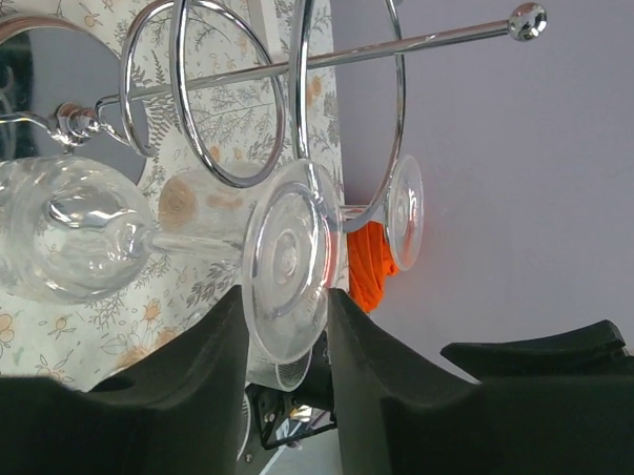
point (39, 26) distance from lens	29.3 centimeters
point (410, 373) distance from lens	7.9 centimeters
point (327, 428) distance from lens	67.6 centimeters
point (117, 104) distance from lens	36.3 centimeters
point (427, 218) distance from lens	82.7 centimeters
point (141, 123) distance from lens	38.6 centimeters
